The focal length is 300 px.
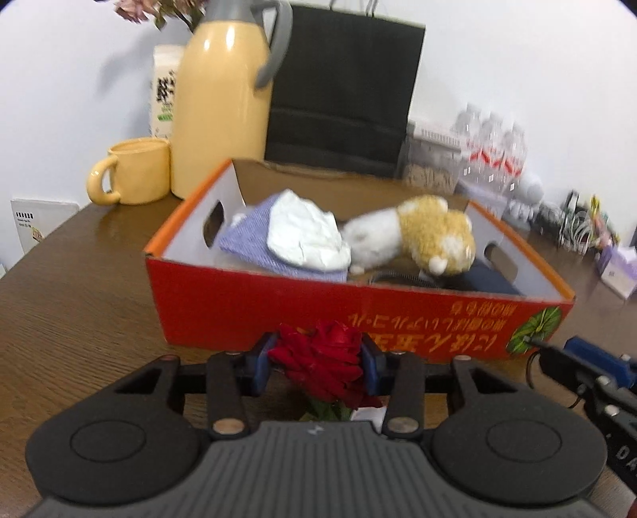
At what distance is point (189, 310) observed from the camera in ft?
0.535

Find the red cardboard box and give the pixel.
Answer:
[255,303]

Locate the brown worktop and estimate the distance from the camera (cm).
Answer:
(80, 303), 19.2 cm

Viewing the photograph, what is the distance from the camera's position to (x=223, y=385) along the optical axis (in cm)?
7.8

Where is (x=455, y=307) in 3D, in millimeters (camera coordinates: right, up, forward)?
(86, -26, 170)

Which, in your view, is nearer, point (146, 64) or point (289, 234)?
point (289, 234)

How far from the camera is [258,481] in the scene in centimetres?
4.2

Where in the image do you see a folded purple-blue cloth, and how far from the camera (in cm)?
[247, 243], 21.2 cm

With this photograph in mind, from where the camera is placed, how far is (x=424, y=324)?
0.582ft

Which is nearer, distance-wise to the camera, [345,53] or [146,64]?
[345,53]

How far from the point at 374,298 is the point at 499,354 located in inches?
5.68

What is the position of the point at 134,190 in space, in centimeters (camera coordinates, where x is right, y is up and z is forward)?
(-25.0, 10.4, 34.4)

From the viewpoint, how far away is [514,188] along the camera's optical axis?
0.563m

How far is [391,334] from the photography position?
0.181 metres

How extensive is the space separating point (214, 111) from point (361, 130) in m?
0.251

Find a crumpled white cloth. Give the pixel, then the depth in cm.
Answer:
[305, 235], 22.7 cm

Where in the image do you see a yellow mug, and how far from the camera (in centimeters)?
(133, 171), 32.9 centimeters

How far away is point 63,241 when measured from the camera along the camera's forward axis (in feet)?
0.837

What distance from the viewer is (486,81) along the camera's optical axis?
0.481 metres

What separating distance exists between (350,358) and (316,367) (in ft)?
0.051

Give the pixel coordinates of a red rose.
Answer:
[319,359]

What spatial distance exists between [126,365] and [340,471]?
176mm
